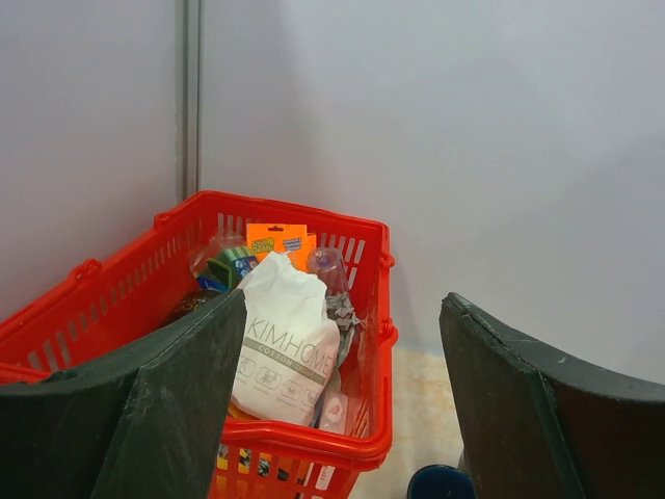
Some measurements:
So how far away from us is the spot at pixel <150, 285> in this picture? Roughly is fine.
~21 in.
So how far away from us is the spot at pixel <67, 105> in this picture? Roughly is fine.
~16 in.
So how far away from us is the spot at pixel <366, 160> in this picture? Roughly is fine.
~25 in.
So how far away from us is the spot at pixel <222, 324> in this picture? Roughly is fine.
~5 in.
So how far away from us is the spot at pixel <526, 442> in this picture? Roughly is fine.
~3 in.
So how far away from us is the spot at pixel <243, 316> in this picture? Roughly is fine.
~6 in.
